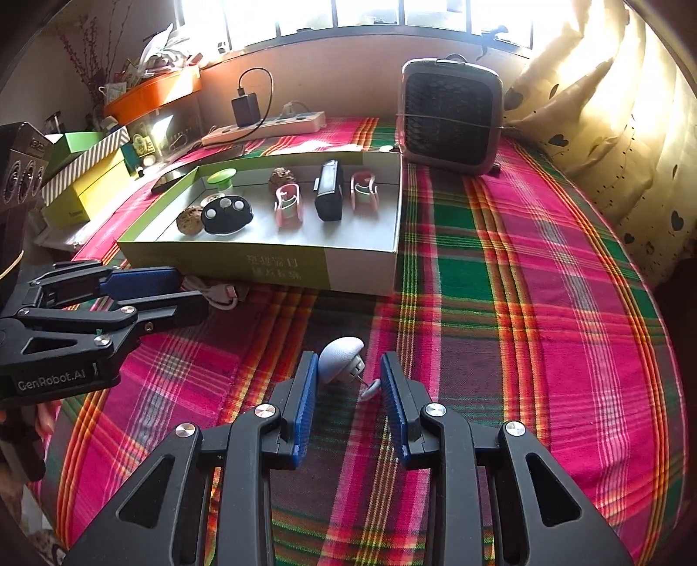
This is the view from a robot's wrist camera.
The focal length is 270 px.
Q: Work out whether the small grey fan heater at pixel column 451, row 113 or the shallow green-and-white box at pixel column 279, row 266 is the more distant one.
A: The small grey fan heater, it's more distant.
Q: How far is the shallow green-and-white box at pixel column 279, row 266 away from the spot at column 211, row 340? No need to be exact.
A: Best guess: 63 mm.
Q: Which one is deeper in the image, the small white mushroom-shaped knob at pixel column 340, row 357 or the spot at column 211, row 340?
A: The spot at column 211, row 340 is further away.
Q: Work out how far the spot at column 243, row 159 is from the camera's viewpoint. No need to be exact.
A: I'd estimate 250 mm.
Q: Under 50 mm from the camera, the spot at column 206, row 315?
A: No.
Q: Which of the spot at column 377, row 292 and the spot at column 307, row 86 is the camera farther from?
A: The spot at column 307, row 86, it's more distant.
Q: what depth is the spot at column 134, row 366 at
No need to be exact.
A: Roughly 136 mm from the viewpoint.
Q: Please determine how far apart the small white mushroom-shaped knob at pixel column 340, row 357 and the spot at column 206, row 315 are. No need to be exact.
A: About 79 mm.
